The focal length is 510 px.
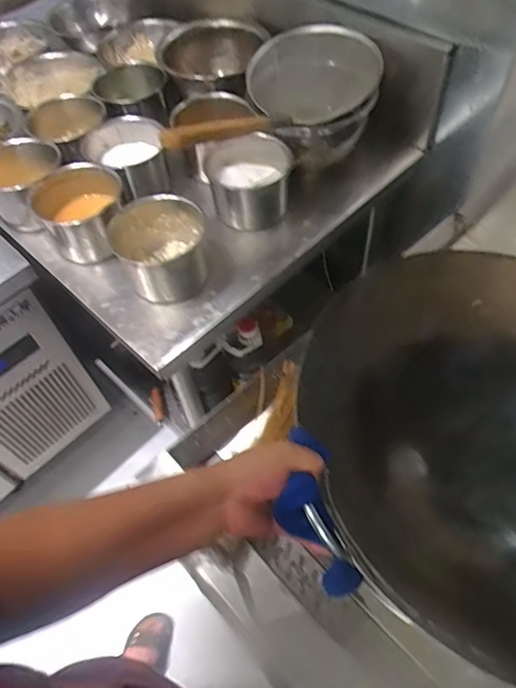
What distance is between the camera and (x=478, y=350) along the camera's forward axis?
71.5 cm

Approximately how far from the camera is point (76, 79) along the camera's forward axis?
144.1cm

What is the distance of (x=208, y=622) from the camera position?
134.7 centimetres

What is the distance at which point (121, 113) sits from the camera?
1146 mm

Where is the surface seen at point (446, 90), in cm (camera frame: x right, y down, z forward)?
(39.2, -52.7, 105.4)

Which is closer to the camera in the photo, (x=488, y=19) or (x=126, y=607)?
(x=488, y=19)

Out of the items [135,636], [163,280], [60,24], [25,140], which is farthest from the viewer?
[60,24]

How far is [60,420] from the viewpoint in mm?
1426

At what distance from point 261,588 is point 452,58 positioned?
40.29 inches

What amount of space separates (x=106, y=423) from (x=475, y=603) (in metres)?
1.403

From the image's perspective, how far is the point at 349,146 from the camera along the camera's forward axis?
1.087 meters

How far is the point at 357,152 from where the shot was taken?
4.101 ft

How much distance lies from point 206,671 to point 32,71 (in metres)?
1.696

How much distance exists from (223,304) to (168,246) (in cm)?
18.3

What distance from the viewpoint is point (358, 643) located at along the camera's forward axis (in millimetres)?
659

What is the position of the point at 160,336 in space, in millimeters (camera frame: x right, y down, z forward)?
(-178, -13, 920)

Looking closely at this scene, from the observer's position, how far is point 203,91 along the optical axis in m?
1.170

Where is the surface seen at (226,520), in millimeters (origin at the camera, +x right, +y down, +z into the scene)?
(-27, 153, 438)

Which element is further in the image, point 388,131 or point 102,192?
point 388,131

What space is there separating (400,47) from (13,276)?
1.009 meters

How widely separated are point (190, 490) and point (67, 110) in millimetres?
1185

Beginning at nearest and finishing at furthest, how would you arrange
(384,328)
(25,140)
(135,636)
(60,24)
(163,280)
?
(384,328)
(163,280)
(25,140)
(135,636)
(60,24)

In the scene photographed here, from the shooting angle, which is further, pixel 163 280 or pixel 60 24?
pixel 60 24
